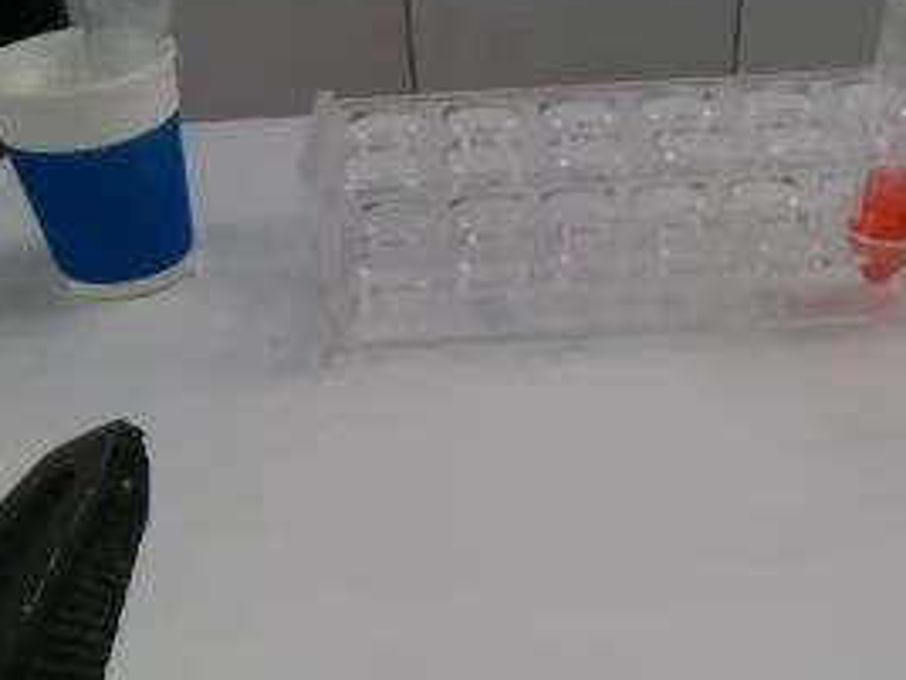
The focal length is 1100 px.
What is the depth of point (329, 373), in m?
0.409
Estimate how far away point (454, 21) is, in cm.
131.8
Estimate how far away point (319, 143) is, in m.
0.388
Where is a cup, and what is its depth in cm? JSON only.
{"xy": [86, 130], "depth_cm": 40.6}
